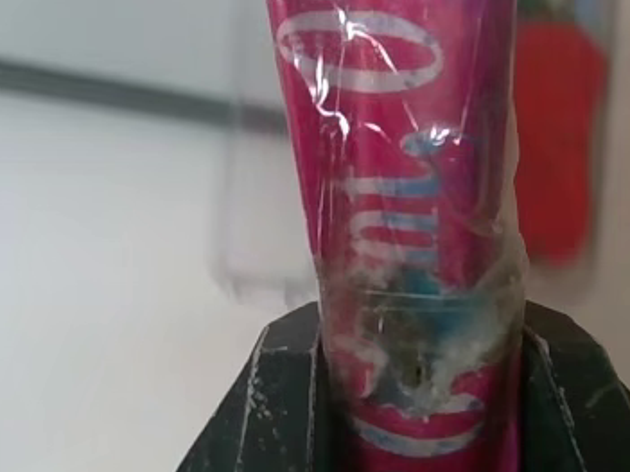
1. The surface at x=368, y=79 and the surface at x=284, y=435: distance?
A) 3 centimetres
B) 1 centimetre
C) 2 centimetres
A
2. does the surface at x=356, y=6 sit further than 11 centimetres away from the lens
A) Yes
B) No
B
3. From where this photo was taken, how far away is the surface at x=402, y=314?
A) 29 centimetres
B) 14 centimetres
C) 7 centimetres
C
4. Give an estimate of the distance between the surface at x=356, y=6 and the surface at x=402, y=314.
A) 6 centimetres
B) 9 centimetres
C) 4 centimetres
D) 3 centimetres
D
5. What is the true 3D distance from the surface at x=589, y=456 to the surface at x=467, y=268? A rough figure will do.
2 centimetres
